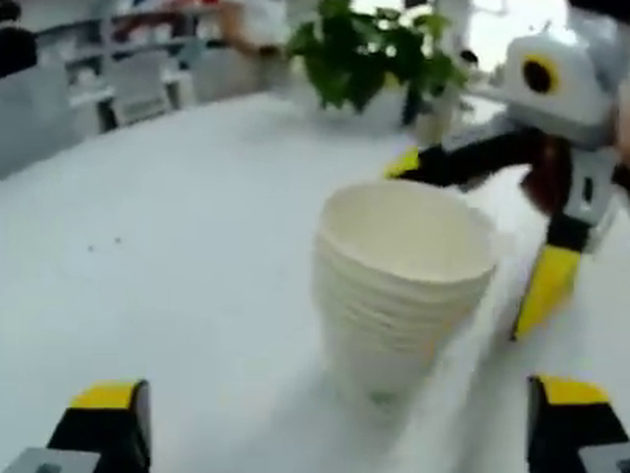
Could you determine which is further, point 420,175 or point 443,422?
point 420,175

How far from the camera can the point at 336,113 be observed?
86.6 centimetres

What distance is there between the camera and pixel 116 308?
0.768 feet

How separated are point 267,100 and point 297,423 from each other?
1079 millimetres

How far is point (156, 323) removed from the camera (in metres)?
0.224

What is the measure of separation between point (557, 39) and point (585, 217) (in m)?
0.106

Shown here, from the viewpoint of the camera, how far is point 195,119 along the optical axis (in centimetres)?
83.7

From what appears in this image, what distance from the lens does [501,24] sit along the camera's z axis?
12.283 feet

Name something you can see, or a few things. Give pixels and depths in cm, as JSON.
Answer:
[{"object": "potted green plant", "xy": [371, 53], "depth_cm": 54.3}, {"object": "white table", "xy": [106, 248], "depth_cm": 30.4}]

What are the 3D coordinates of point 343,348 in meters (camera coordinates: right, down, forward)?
(0.012, 0.046, 0.130)

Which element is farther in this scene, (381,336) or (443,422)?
(443,422)

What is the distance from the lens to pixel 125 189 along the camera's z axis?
1.423 feet

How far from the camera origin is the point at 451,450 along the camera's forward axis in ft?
0.475

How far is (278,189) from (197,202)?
0.105 metres

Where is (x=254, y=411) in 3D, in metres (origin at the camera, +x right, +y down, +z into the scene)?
(-0.035, 0.100, 0.170)

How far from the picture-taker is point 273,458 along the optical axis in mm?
146

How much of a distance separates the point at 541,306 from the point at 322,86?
2.080 ft

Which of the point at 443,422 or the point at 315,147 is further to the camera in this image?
the point at 315,147
